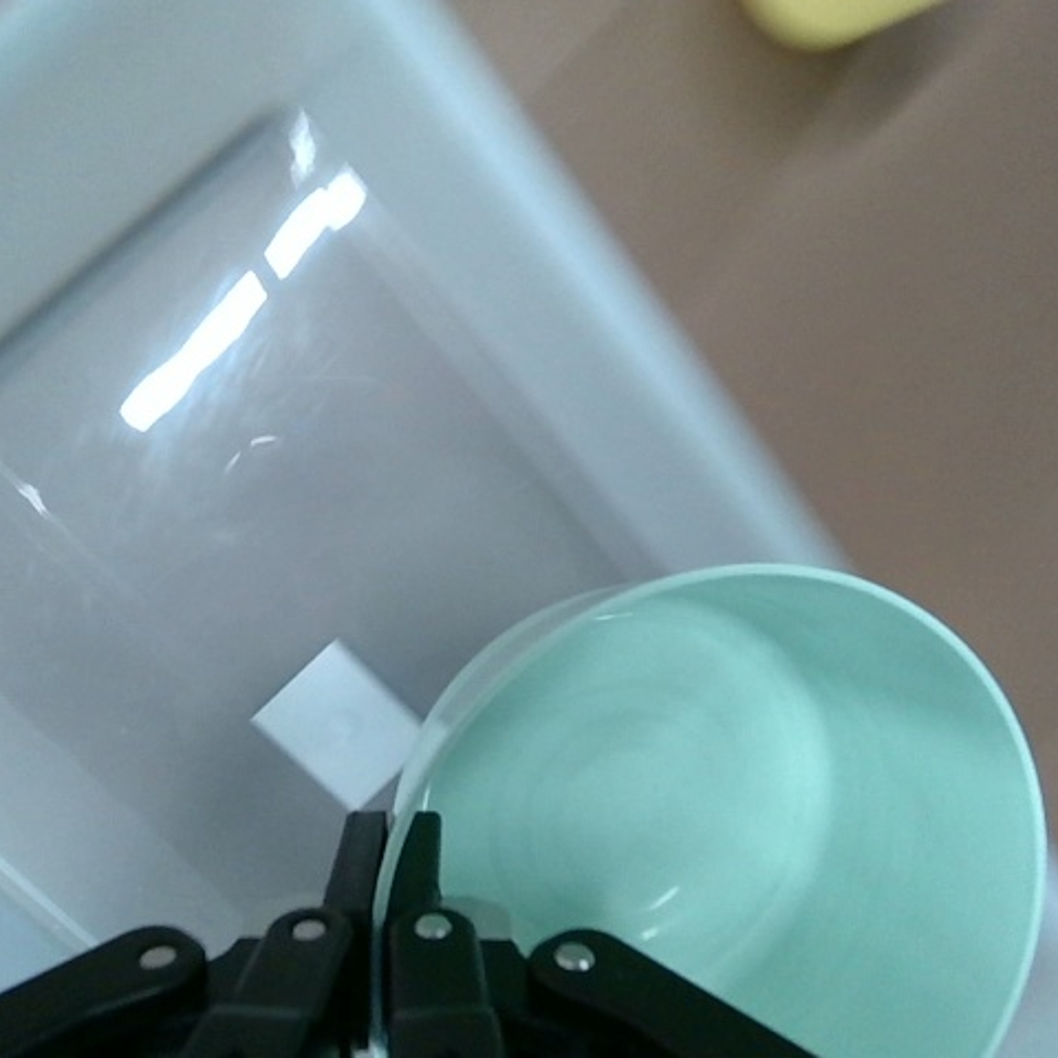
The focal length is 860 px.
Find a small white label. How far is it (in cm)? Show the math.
Position in the image: (329, 726)
Edge pixels: (302, 768), (382, 688)
Apparent size = √((382 - 302)² + (768 - 688)²) = 113 px
Real size ≈ 3.6 cm
Depth = focal length · real size / apparent size = 860 · 3.6 / 113 = 27.4 cm
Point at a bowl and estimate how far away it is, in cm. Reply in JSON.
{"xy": [748, 814], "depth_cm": 19.6}
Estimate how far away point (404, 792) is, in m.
0.16
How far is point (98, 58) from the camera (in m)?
0.23
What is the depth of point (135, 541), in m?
0.25
